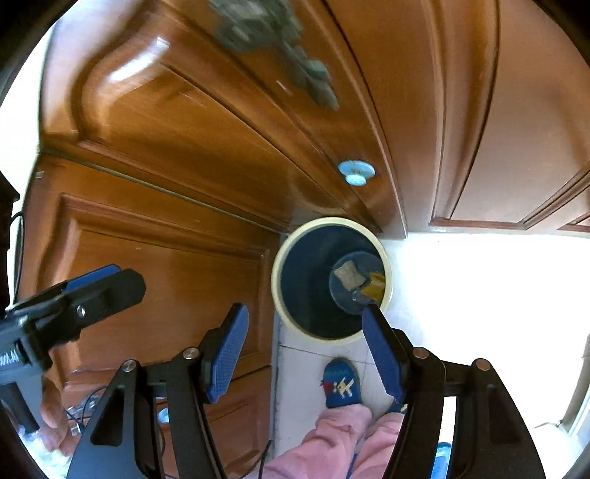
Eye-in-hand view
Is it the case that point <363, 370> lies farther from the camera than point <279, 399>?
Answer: No
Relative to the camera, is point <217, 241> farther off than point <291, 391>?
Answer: No
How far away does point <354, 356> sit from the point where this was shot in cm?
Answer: Around 61.9 cm
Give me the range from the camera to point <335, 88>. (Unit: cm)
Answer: Around 10.6 cm
